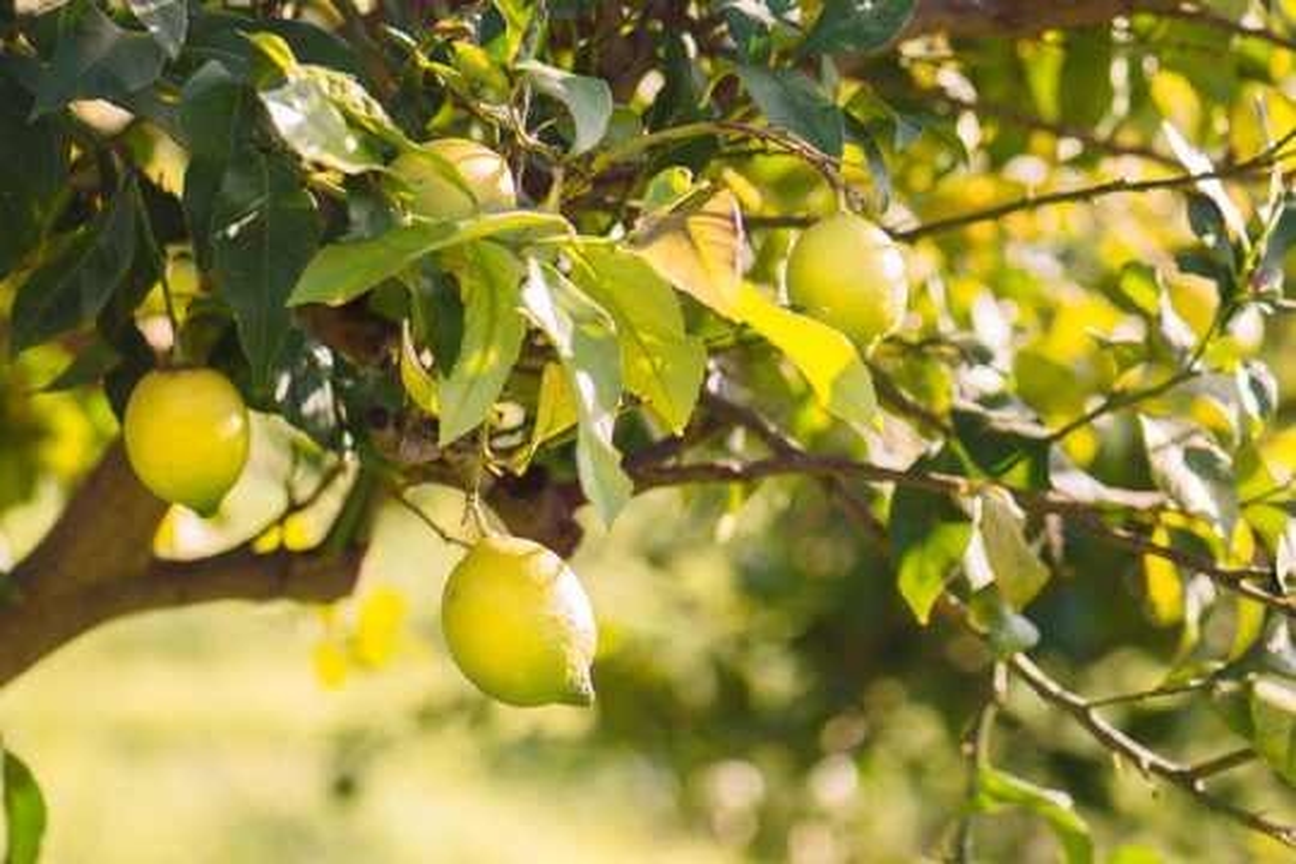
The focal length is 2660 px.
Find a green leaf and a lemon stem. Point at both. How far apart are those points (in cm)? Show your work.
Green leaf: at (404, 250), depth ≈ 97.2 cm
Lemon stem: at (162, 277), depth ≈ 125.3 cm
Difference in the image plane ≈ 14.0 cm
Depth difference = 125.3 − 97.2 = 28.1 cm
Straight-line distance = √(difference in the image plane² + depth difference²) = √(14.0² + 28.1²) = 31.4 cm
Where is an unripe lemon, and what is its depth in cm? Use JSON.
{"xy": [519, 625], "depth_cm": 106.6}
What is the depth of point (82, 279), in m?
1.228
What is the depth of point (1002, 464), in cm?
142.2
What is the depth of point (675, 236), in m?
0.974
